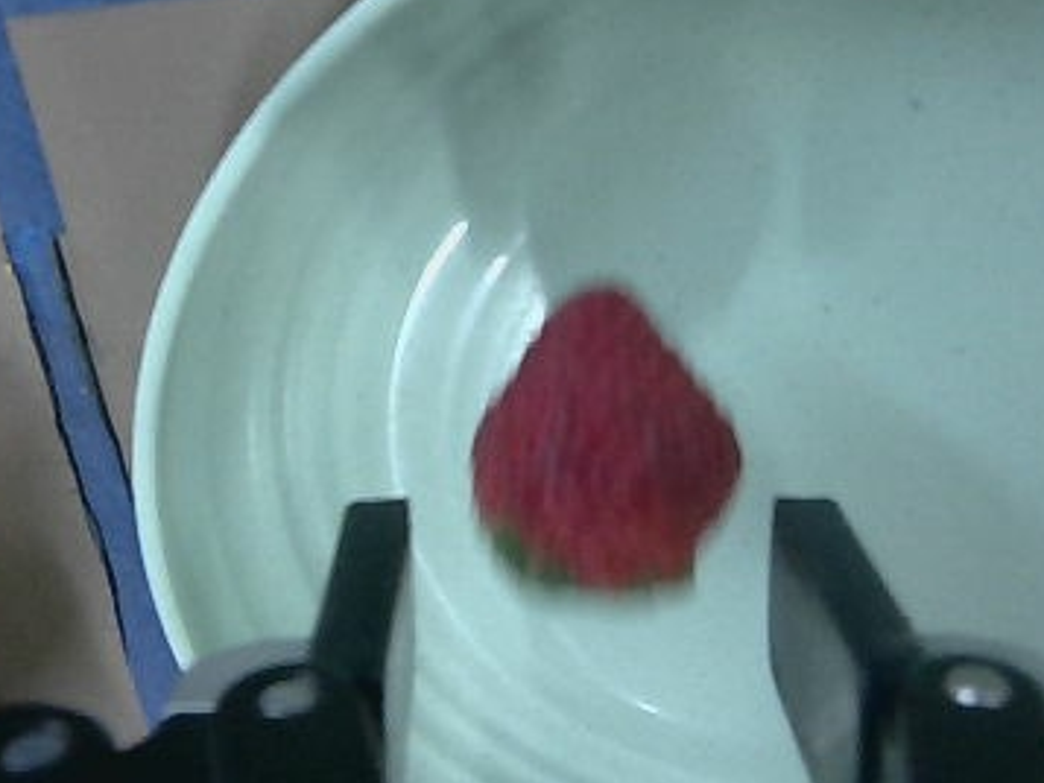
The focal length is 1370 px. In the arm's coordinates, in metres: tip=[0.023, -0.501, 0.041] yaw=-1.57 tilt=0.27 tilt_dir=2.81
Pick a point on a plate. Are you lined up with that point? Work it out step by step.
Plate: at (963, 97)
Where the gripper would land: (599, 522)
Error right in the picture ≈ 0.043 m
Error up in the picture ≈ 0.047 m
Picture right, in the arm's axes = (cos(yaw), sin(yaw)) = (cos(-1.57), sin(-1.57)) = (0.001, -1.000)
Picture up, in the arm's axes = (-sin(yaw), cos(yaw)) = (1.000, 0.001)
Move = error right · picture right + error up · picture up = 0.043 · (0.001, -1.000) + 0.047 · (1.000, 0.001) = (0.047, -0.043) m
Target = tip + move = (0.023, -0.501) + (0.047, -0.043) = (0.070, -0.544) m
Length of the move = √(0.047² + (-0.043)²) = 0.064 m
Lined up (within 0.02 m)? 0.064 ≥ 0.02, so no
